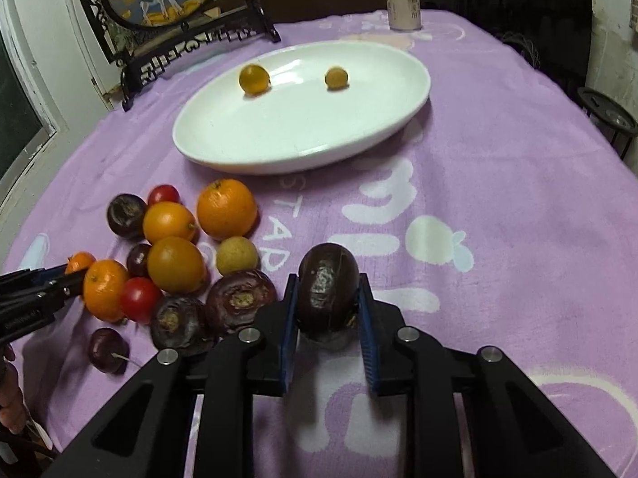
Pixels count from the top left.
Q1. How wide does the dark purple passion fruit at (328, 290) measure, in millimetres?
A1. 24mm.

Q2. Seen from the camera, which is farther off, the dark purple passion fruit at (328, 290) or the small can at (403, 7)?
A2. The small can.

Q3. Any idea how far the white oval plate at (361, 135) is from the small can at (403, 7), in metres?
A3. 0.421m.

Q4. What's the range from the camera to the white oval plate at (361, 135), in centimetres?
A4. 16.7cm.

